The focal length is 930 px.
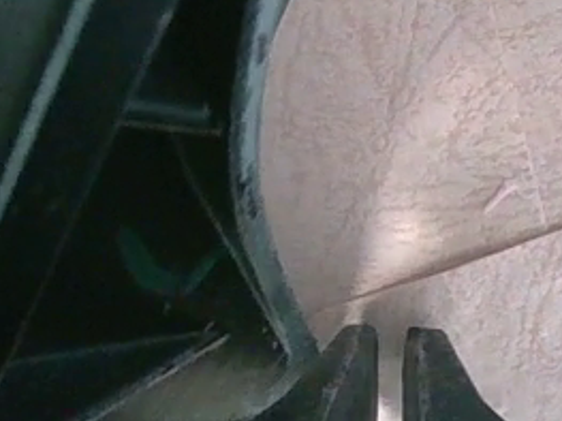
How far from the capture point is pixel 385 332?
15.1 centimetres

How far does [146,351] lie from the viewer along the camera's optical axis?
10.8cm

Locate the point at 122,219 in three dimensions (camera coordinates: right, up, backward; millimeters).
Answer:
(-15, -1, -93)

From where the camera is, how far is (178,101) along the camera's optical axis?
0.072m

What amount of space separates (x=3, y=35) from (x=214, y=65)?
1.10 inches

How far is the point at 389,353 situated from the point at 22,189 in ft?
0.355

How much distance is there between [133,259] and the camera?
98 mm

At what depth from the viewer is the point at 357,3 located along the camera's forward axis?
14.0cm

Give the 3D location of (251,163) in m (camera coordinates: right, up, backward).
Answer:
(-0.002, 0.004, -0.086)

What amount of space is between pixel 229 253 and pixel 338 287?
4.7 centimetres

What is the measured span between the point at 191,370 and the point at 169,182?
0.035 metres

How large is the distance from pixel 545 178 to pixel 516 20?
0.97 inches

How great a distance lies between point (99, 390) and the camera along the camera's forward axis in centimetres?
10.1

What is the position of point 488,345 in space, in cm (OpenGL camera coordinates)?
(3.4, -2.2, -14.8)

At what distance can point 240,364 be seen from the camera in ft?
0.413

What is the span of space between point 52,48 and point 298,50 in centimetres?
9.9

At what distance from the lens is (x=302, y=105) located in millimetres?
145

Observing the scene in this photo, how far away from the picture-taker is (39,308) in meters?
0.094
